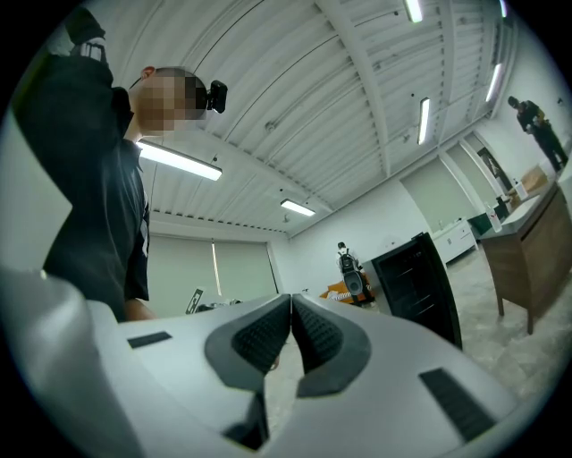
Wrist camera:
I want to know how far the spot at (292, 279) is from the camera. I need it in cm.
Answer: Approximately 395.6 centimeters.
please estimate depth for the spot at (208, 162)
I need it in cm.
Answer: Approximately 155.7 centimeters.
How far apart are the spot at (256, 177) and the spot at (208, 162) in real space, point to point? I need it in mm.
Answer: Approximately 777 millimeters.
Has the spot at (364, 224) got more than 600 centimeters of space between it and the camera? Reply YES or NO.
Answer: NO.
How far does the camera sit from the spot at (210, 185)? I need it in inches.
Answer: Approximately 76.0 inches.
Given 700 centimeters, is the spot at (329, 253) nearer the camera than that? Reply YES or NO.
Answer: YES.
